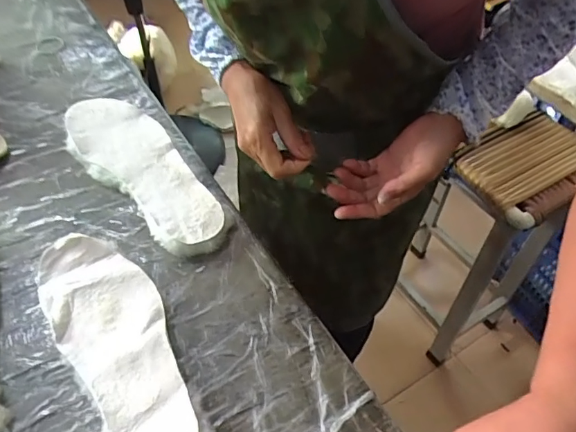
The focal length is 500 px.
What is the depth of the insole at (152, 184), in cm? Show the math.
Edges: (76, 102), (220, 246)
Actual size ≈ 23.2 cm
Size in the image = √((220 − 76)² + (246 − 102)²) = 204 px
Distance from the camera = focal length × actual size / size in the image = 500 × 23.2 / 204 = 56.9 cm
